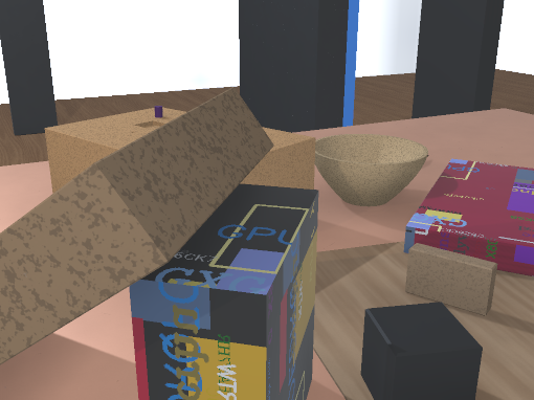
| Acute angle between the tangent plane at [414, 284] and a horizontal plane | 90° |
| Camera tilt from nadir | 70° |
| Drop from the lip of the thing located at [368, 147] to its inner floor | 4.5 cm |
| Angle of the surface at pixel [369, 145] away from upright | 21° |
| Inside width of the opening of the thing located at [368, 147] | 9.8 cm |
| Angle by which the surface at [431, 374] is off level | 90° |
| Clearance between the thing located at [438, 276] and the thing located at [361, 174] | 12.1 cm |
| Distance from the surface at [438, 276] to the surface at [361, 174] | 14.8 cm |
